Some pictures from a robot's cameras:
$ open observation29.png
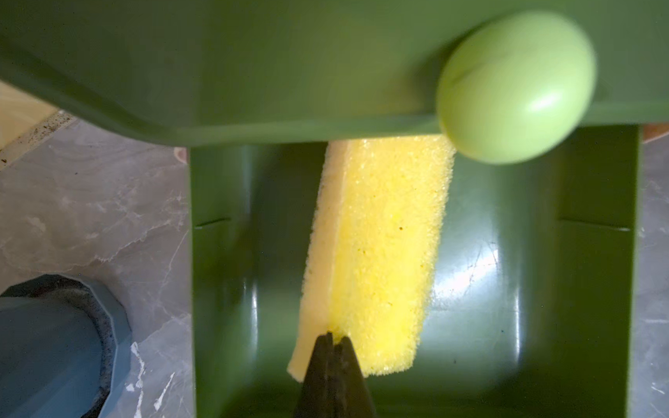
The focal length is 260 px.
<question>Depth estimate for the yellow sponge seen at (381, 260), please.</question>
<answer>About 11.4cm</answer>
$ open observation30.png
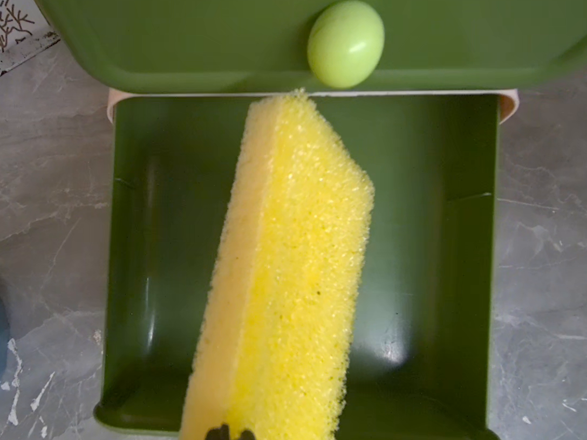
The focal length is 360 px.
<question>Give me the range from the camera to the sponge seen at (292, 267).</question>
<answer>About 11.9cm</answer>
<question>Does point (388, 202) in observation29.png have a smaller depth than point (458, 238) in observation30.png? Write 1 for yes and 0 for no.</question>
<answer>1</answer>
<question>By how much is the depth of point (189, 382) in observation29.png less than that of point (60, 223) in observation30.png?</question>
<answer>5.6cm</answer>
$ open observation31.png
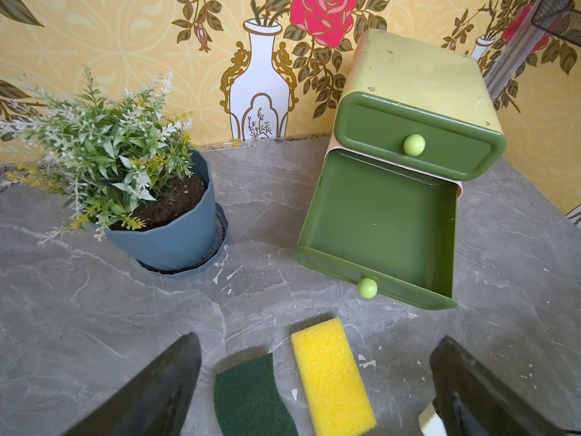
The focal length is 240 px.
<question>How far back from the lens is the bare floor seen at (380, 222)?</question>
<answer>About 35.8cm</answer>
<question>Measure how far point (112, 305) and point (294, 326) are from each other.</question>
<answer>About 23.8cm</answer>
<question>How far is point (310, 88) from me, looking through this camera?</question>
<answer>About 51.8cm</answer>
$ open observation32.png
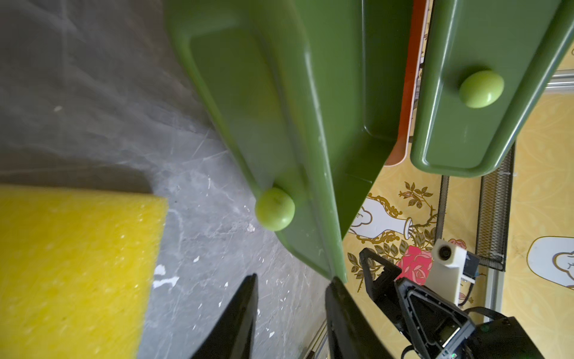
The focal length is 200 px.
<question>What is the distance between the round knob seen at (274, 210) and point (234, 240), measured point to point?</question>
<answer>About 12.1cm</answer>
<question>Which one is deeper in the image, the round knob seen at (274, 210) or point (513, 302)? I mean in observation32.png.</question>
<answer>Point (513, 302)</answer>
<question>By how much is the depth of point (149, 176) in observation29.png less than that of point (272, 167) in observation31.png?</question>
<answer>25.4cm</answer>
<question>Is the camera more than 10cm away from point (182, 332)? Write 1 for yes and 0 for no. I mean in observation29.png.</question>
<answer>1</answer>
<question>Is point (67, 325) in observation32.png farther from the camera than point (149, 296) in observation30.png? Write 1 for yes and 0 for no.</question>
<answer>0</answer>
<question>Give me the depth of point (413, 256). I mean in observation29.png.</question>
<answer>About 12.1cm</answer>
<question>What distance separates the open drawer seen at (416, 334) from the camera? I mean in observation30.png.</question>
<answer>About 23.7cm</answer>
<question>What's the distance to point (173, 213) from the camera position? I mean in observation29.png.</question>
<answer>About 24.4cm</answer>
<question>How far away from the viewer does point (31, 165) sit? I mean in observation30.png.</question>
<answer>About 28.8cm</answer>
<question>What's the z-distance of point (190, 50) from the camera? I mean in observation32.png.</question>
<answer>About 8.1cm</answer>
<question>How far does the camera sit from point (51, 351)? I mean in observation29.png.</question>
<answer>About 17.7cm</answer>
